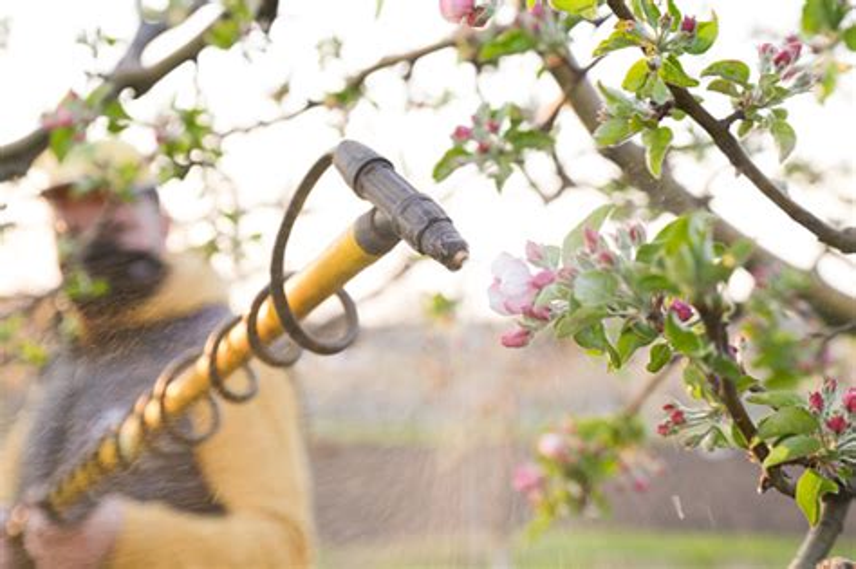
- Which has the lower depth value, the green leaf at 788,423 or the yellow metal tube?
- Pretty sure it's the green leaf.
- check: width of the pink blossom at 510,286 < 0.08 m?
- yes
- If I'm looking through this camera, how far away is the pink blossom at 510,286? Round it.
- About 1.4 m from the camera.
